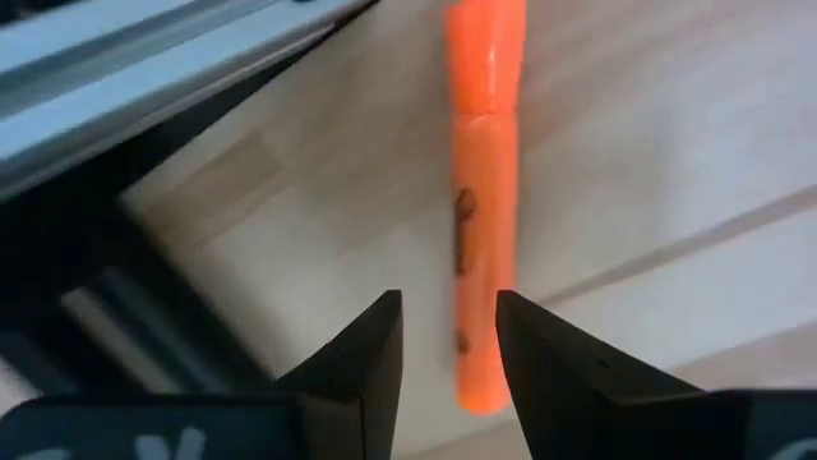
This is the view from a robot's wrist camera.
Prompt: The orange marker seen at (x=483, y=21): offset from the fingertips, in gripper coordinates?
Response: right: 6 millimeters; up: 68 millimeters; forward: 10 millimeters

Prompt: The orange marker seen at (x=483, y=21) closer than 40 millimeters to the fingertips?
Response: no

